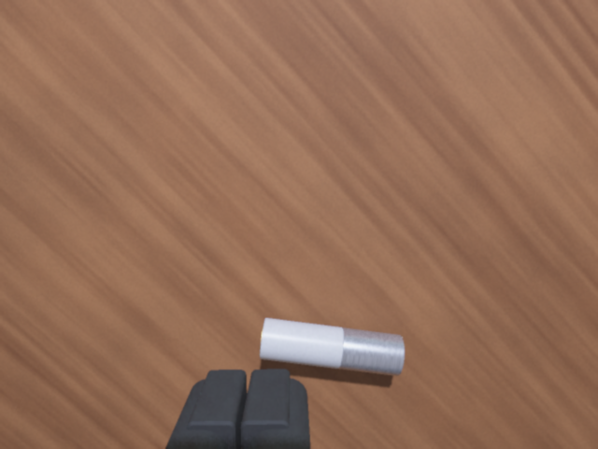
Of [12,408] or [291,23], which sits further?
[12,408]

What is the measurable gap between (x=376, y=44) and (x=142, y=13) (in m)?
0.076

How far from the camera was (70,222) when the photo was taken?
0.144 meters

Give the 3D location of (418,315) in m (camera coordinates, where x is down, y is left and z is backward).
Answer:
(0.034, -0.044, -0.150)

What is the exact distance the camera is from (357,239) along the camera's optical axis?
0.474 feet

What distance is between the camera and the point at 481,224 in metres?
0.143

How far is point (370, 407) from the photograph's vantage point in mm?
158

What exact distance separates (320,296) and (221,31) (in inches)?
3.82

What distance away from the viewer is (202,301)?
15.0 centimetres

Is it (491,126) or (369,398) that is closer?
(491,126)

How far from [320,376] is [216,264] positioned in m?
0.059

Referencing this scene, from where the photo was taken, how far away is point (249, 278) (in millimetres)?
148

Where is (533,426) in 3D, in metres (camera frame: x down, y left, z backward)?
(0.080, -0.093, -0.159)

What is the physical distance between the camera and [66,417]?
0.160m

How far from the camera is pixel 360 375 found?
155 mm

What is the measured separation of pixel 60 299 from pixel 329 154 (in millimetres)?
113

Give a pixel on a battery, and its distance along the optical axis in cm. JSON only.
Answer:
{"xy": [332, 347], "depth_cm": 13.8}
